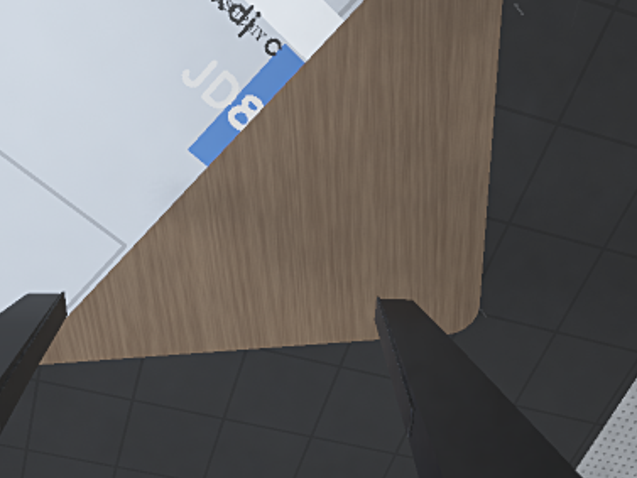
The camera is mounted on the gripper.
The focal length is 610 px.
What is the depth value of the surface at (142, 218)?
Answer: 9 in.
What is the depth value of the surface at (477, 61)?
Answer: 8 in.
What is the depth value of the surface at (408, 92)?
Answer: 8 in.
